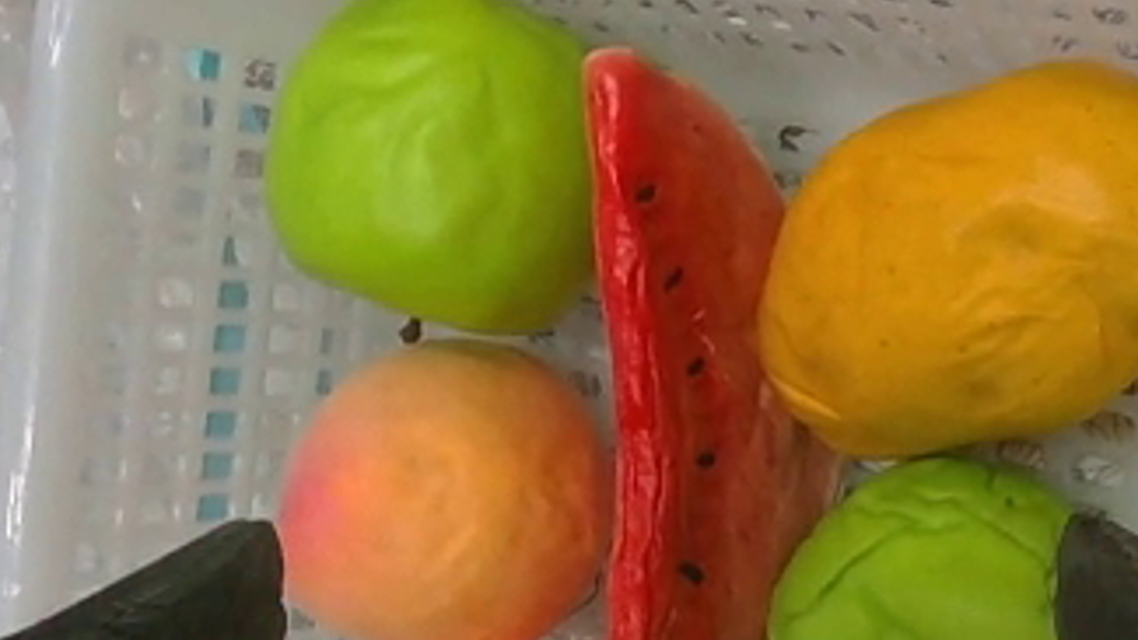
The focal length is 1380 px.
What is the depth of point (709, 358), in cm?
26.9
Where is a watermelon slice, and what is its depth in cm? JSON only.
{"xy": [723, 480], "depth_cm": 27.1}
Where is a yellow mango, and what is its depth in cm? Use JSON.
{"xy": [996, 253], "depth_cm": 22.6}
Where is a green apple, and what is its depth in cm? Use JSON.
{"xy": [425, 148], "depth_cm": 27.1}
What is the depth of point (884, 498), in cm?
24.5
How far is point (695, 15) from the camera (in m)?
0.29
